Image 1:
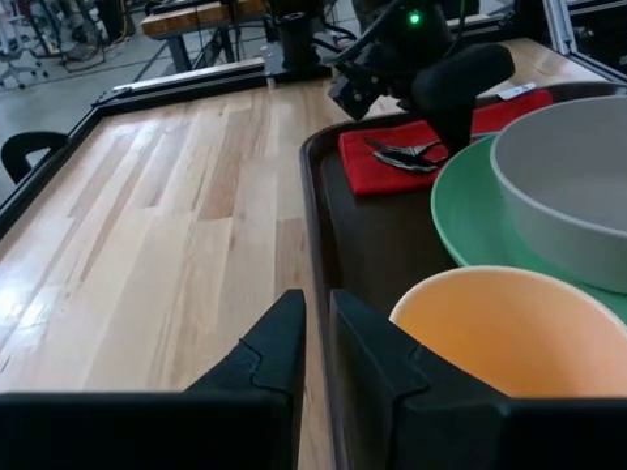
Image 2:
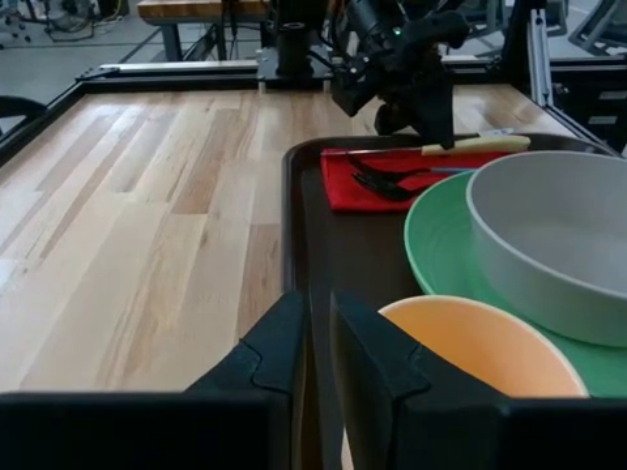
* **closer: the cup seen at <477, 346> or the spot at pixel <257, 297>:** The cup seen at <477, 346>.
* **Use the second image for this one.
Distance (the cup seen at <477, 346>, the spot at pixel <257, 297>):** 17 cm.
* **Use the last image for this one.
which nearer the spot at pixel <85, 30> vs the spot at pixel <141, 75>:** The spot at pixel <141, 75>.
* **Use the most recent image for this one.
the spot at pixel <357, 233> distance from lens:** 39 cm.
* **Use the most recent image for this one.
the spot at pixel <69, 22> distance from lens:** 451 cm.
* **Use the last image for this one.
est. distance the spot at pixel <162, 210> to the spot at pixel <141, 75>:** 45 cm.
